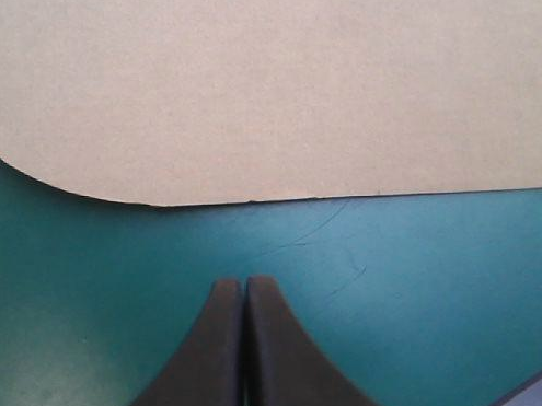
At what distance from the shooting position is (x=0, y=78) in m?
0.219

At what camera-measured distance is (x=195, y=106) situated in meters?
0.221

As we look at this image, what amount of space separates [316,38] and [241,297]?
150mm

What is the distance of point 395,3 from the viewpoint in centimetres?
22.8

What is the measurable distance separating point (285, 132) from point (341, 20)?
0.054 meters

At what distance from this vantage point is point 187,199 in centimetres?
21.6

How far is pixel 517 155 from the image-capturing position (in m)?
0.223

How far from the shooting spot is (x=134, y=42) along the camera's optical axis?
0.731 ft

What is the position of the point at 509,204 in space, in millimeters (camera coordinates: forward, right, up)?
(221, 94, 0)

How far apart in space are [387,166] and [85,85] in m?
0.128

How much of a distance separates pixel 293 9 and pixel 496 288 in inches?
5.44

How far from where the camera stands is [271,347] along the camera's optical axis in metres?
0.088

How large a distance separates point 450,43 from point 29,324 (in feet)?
0.667

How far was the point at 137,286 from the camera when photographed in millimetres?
212

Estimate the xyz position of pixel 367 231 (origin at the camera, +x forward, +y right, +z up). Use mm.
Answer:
(218, 38, -11)

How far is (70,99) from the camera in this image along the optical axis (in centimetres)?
21.9

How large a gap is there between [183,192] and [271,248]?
0.042 meters

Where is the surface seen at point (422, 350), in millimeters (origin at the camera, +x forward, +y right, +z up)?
(213, 57, -56)
